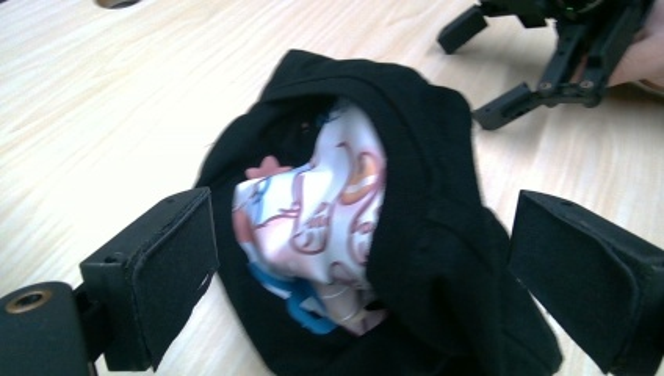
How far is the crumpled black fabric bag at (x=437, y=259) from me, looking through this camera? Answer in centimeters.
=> roughly 11.1 cm
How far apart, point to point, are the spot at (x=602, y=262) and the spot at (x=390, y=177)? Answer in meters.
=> roughly 0.071 m
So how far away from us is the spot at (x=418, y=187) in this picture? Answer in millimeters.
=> roughly 122 mm
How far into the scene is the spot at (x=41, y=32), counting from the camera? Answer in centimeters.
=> roughly 31.3 cm
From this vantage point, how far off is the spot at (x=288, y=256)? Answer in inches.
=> roughly 6.0 in
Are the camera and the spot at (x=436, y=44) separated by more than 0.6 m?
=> no
